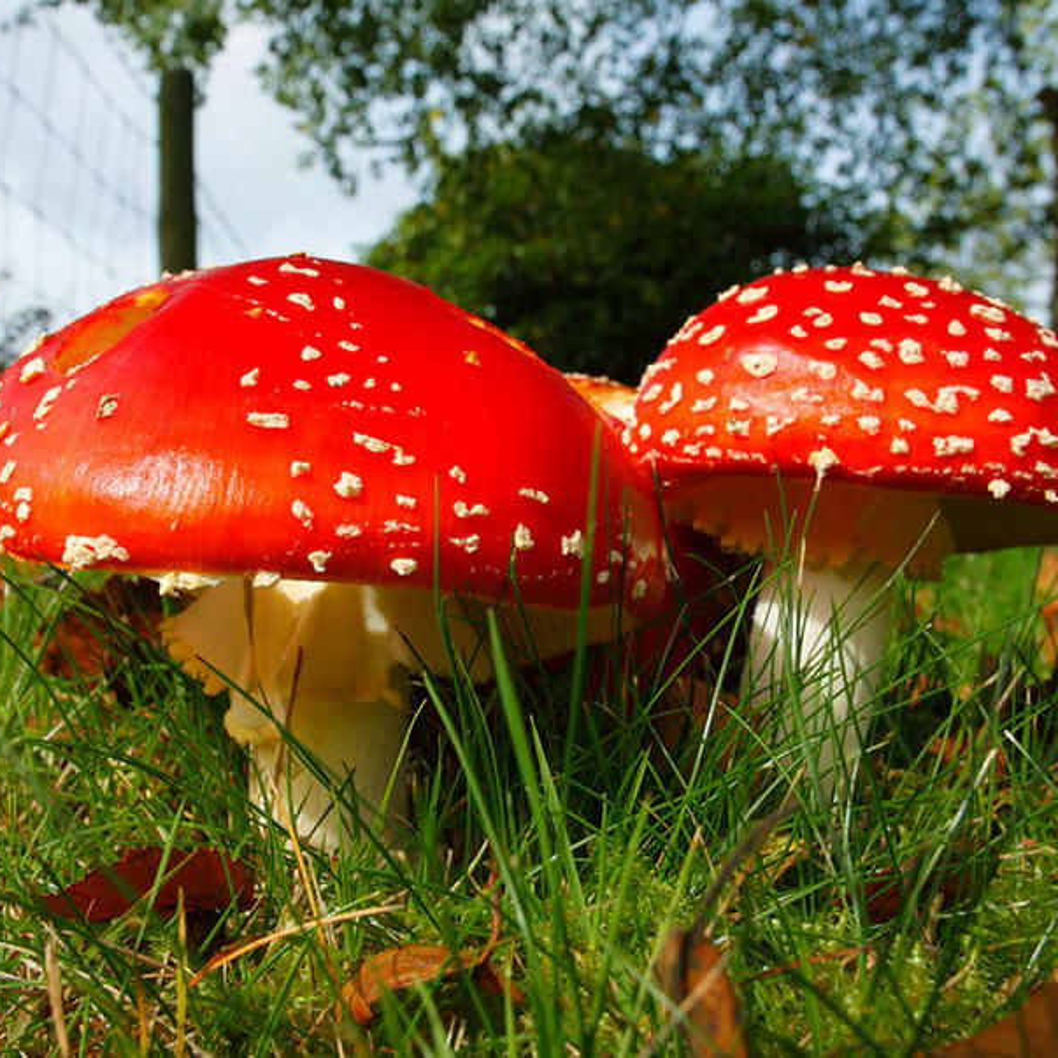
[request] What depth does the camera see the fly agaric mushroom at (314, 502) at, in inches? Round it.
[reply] 8
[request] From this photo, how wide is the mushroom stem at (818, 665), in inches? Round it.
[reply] 1
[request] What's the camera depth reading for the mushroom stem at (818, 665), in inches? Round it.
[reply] 11
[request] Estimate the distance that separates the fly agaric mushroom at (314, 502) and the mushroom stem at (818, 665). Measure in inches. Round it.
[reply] 5
